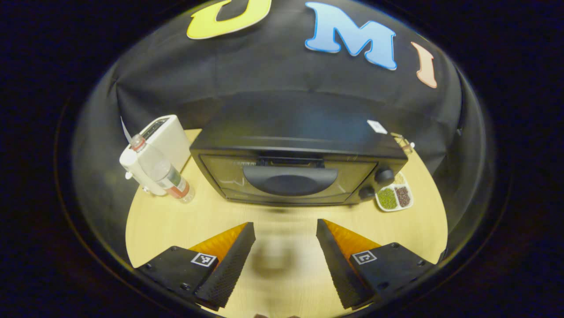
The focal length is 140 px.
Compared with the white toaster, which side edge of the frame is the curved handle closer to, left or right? right
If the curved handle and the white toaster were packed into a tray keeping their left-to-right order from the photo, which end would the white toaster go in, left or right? left
